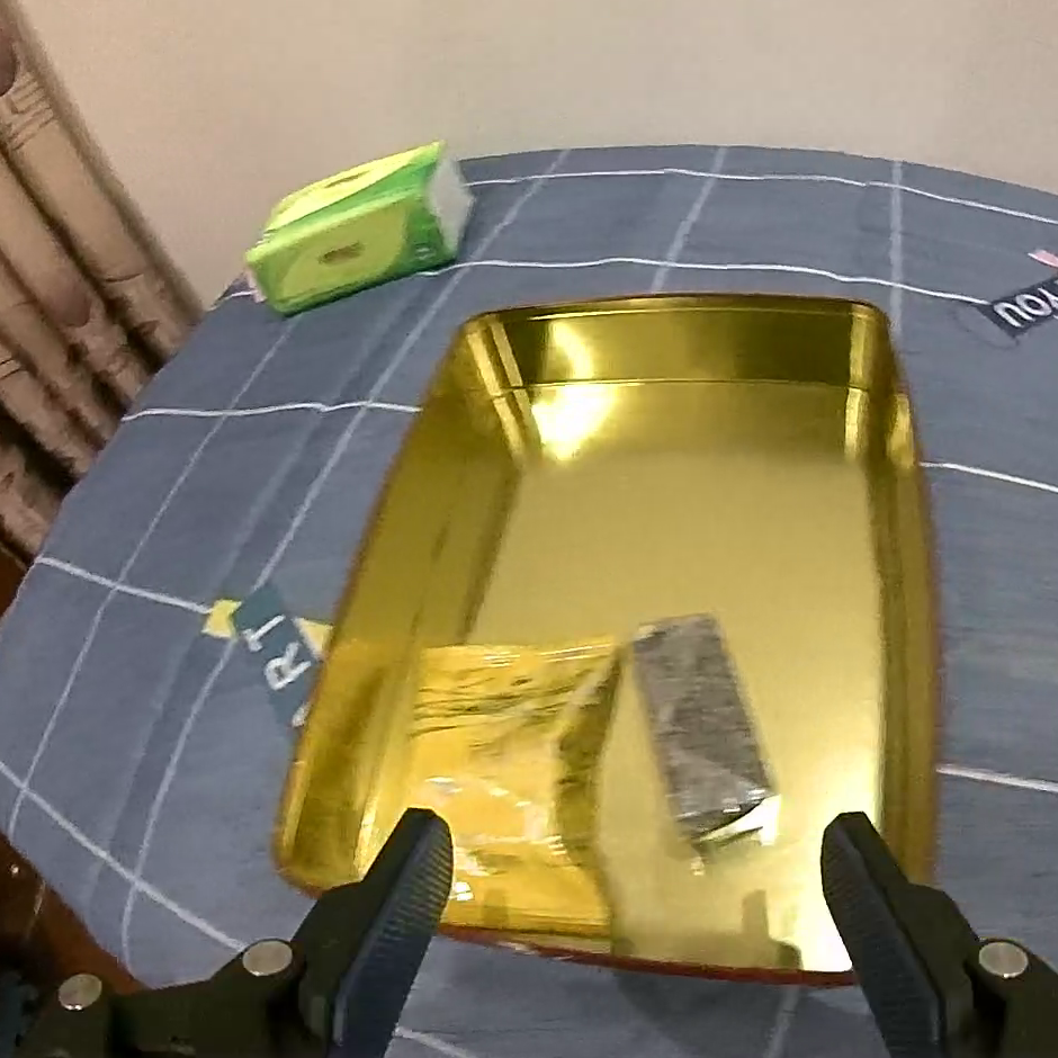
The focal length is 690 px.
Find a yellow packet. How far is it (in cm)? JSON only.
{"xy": [511, 722], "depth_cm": 21.5}
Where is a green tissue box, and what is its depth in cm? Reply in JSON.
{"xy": [367, 224], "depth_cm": 34.6}
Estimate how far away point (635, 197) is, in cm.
38.8
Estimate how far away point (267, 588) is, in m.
0.278
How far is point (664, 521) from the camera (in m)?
0.260
